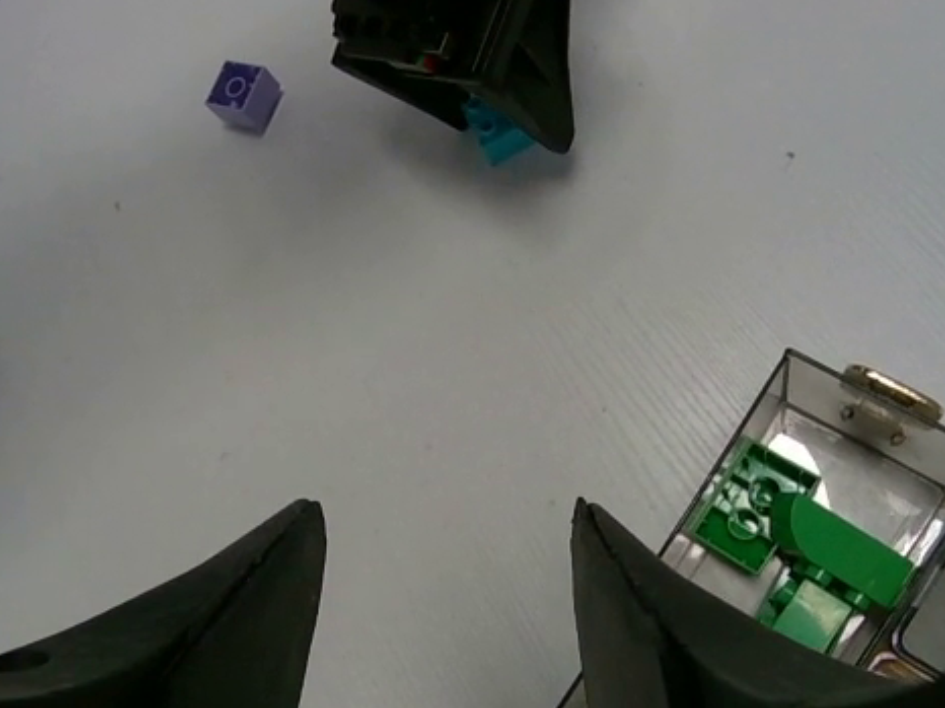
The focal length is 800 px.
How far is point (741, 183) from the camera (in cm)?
38.2
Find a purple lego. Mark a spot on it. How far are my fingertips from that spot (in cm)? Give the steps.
Where the fingertips would meet: pixel (447, 520), depth ≈ 14.9 cm
Purple lego: pixel (244, 100), depth ≈ 47.6 cm
Ahead = object depth − fingertip depth = 47.6 − 14.9 = 32.7 cm
Right of the fingertips ≈ -13.6 cm
Down from the fingertips ≈ -21.6 cm
Total distance = √(ahead² + right² + down²) = √(32.7² + (-13.6)² + (-21.6)²) = 41.5 cm
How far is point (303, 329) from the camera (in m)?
0.45
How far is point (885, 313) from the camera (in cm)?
34.7
